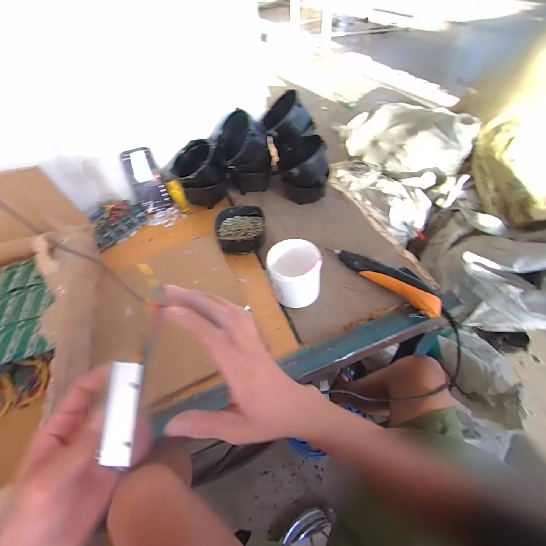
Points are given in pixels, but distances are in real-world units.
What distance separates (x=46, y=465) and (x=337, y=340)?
1.357 feet

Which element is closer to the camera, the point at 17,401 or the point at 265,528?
the point at 17,401

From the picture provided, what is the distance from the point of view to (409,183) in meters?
1.60

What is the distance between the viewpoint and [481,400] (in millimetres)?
881

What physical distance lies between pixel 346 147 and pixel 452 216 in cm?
77.5

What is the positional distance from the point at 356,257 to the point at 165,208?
547 mm

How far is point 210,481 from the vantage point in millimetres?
995

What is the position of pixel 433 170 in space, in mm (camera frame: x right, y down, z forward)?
(847, -539, 1507)

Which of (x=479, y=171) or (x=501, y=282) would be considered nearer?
(x=501, y=282)

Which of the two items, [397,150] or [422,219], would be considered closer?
[422,219]

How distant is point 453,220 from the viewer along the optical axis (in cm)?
146.6

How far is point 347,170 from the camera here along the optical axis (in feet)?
5.50

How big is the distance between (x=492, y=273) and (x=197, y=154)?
124.2 centimetres

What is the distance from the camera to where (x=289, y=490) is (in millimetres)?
986

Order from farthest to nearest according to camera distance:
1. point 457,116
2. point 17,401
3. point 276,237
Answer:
point 457,116
point 276,237
point 17,401

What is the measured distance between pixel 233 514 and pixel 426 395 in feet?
2.82

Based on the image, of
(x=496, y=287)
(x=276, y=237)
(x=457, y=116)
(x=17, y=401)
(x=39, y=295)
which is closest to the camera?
(x=17, y=401)

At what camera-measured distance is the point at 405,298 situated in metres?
0.55

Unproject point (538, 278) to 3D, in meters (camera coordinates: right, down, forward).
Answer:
(1.122, 0.022, 1.207)

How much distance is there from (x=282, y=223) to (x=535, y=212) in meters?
1.34

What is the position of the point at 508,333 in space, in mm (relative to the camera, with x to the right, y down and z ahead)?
(1078, 278, 1307)

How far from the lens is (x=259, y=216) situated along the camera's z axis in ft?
2.33

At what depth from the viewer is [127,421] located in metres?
0.23
